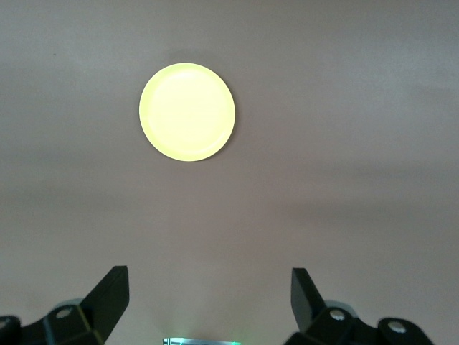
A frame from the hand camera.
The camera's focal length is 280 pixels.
### Looking down the gripper's axis, how far ahead of the tips is the yellow plate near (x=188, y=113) in mm?
399mm

### How much lateral travel brings the tool tip in line with the yellow plate in mm?
Left 70mm

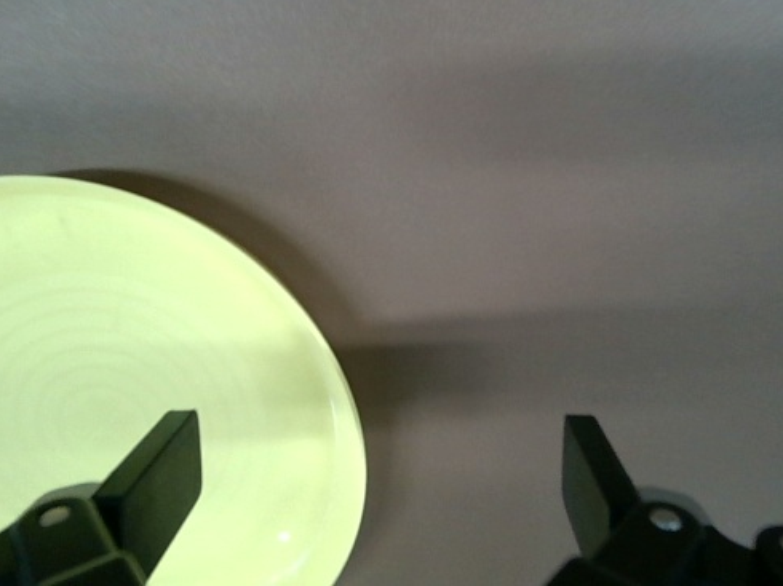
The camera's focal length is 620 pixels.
### Looking down the gripper's axis, how far ahead of the tips is the plate near (x=91, y=347) in mm?
32mm

### How much lateral travel brings the tool tip in line with the plate near (x=91, y=347) in mm?
Left 95mm

